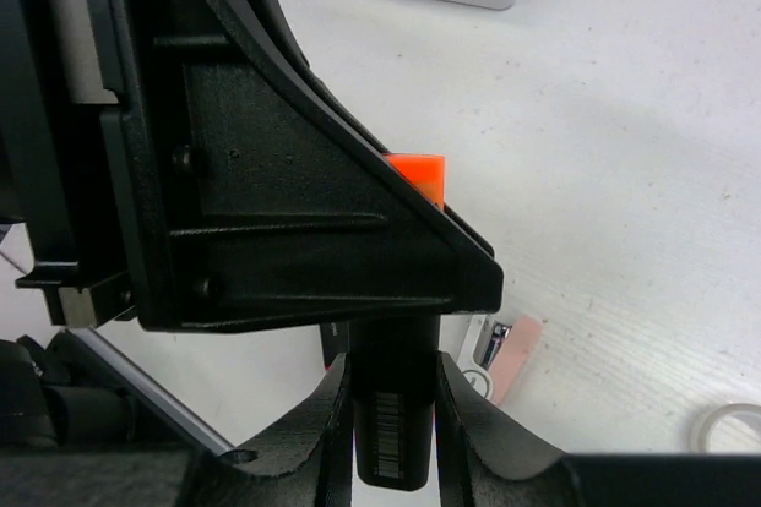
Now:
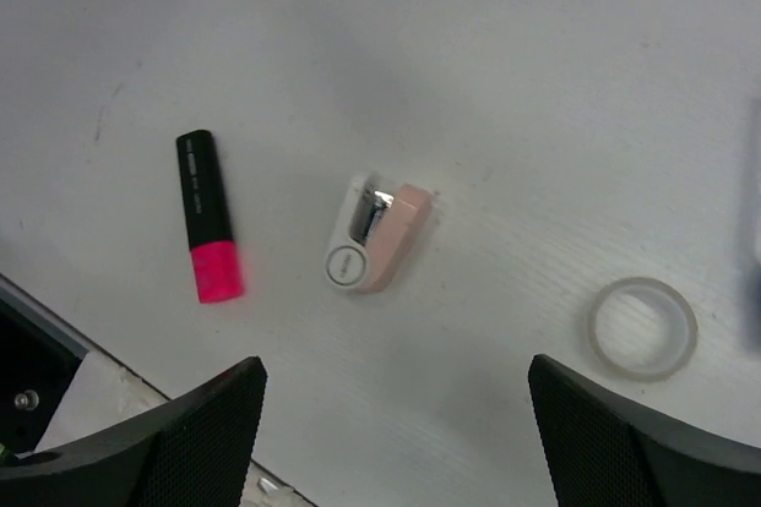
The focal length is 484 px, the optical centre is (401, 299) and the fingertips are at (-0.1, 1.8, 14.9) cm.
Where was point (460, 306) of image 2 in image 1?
[570, 424]
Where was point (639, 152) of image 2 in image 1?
[729, 288]
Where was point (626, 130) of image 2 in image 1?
[716, 268]
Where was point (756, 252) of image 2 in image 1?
out of view
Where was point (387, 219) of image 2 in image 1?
[506, 346]
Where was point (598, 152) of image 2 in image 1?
[691, 287]
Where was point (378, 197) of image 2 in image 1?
[497, 326]
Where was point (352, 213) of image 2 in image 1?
[476, 341]
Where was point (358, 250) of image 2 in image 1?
[482, 373]
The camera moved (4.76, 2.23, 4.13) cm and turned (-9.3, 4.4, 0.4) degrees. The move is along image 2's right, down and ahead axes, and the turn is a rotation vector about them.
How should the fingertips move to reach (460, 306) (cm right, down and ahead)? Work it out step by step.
Same point in image 1: (570, 424)
Lens distortion: small
With the camera's turn undone = (570, 424) rotated by (9.3, -4.4, -0.4) degrees = (526, 340)
Shift in x = 526 - 460 = 66 px
Pixels from centre = 526 - 401 = 125 px
Depth = (focal length * move right - pixels from centre * move ahead) / shift = (484 * 4.76 - 125 * 4.13) / 66 = (2303.84 - 516.25) / 66 = 1787.59 / 66 = 27.1 cm
Right of the camera = (x - centre x) * depth / focal length = (460 - 401) * 27.1 / 484 = 3.3 cm
Down from the camera = (y - centre y) * depth / focal length = (306 - 299) * 27.1 / 484 = 0.4 cm
From the fingertips = (right, down, depth) - fingertips = (3.3, 0.4, 27.1) - (-0.1, 1.8, 14.9) = (3.4, -1.4, 12.2) cm
Would closing now pinch that exact spot? no
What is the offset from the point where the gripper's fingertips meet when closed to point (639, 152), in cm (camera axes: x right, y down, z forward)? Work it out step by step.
Same point in image 1: (729, 288)
Lens distortion: small
With the camera's turn undone = (729, 288) rotated by (9.3, -4.4, -0.4) degrees = (682, 209)
Shift in y = 209 - 152 = 57 px
Pixels from centre = 209 - 299 = -90 px
Depth = (focal length * move down - pixels from centre * move ahead) / shift = (484 * 2.23 - (-90) * 4.13) / 57 = (1079.32 - (-371.7)) / 57 = 1451.02 / 57 = 25.5 cm
Right of the camera = (x - centre x) * depth / focal length = (639 - 401) * 25.5 / 484 = 12.5 cm
Down from the camera = (y - centre y) * depth / focal length = (152 - 299) * 25.5 / 484 = -7.7 cm
From the fingertips = (right, down, depth) - fingertips = (12.5, -7.7, 25.5) - (-0.1, 1.8, 14.9) = (12.6, -9.5, 10.6) cm
Would closing now pinch that exact spot? no
